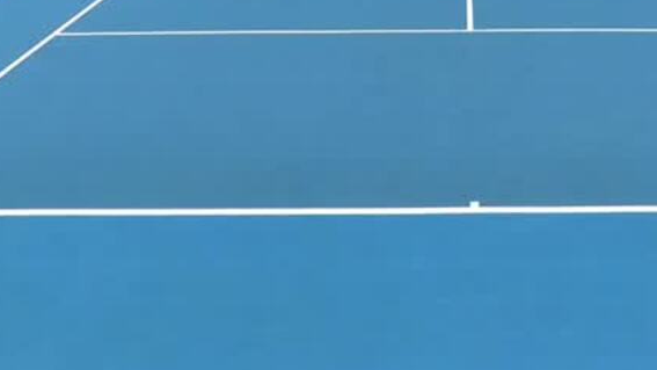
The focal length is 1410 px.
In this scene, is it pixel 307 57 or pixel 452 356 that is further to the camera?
pixel 307 57

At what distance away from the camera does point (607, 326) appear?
807 cm

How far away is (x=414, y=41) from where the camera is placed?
1580cm

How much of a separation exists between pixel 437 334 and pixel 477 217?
2092 millimetres

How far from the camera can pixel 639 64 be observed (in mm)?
14485

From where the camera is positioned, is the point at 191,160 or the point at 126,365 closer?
the point at 126,365

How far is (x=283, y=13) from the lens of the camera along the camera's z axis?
17.7 m

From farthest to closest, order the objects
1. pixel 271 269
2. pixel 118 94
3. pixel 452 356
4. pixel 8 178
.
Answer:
pixel 118 94 > pixel 8 178 > pixel 271 269 > pixel 452 356

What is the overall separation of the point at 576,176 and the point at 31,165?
438 cm

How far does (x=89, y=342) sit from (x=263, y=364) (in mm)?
1074

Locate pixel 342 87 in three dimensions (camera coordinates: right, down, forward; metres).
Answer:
(0.14, -0.96, 13.87)

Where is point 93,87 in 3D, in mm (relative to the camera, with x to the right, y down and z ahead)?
(-2310, -965, 14197)

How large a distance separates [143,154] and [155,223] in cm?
179

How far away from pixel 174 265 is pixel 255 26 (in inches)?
314

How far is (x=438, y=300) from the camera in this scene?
337 inches

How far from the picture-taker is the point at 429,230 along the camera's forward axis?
9.83 m

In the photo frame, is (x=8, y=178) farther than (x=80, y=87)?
No

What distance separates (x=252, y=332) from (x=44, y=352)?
1.15m

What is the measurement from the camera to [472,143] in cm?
1184

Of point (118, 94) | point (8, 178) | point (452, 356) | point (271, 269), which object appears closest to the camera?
point (452, 356)

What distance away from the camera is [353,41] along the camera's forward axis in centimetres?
1590

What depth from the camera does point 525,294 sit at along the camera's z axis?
8.61 m

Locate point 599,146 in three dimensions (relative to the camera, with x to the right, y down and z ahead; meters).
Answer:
(2.26, -0.32, 11.61)
